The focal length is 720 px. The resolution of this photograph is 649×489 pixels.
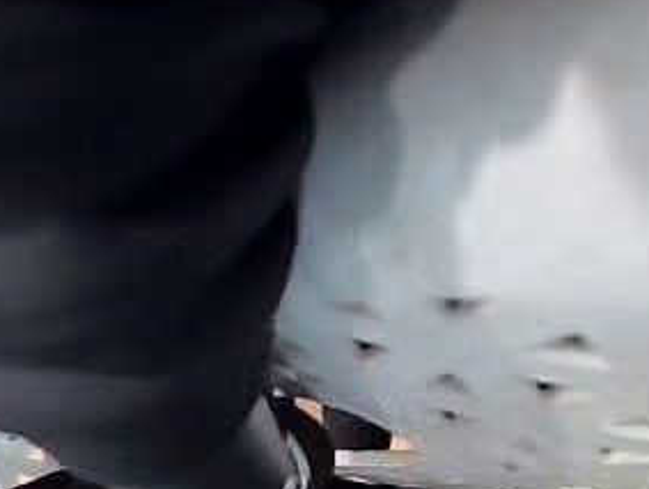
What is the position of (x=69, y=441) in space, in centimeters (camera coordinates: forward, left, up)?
(7.8, 2.8, -2.2)

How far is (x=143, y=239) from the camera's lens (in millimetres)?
56

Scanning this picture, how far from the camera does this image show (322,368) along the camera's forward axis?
0.373 ft

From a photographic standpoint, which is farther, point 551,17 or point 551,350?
point 551,350

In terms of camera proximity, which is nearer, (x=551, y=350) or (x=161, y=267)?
(x=161, y=267)

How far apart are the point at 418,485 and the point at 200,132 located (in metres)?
0.140

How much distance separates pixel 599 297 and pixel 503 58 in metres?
0.030

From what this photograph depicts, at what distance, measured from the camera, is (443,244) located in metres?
0.074

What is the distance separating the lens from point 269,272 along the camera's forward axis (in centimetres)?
7.2

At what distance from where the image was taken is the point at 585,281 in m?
0.073

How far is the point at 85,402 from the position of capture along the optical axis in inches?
2.83

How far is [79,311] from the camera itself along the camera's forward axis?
0.198 ft

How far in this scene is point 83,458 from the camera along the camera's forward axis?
8.1cm

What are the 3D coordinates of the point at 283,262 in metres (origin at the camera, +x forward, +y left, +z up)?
(0.074, 0.004, -0.002)

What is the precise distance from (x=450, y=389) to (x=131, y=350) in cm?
5.9

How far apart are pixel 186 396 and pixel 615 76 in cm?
5.0

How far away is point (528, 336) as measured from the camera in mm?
88

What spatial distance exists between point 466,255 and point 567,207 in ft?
0.041

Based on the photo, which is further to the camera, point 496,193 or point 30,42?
point 496,193

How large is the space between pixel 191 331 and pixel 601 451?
0.089 m

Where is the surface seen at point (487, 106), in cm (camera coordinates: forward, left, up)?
(6.0, -1.3, 1.0)
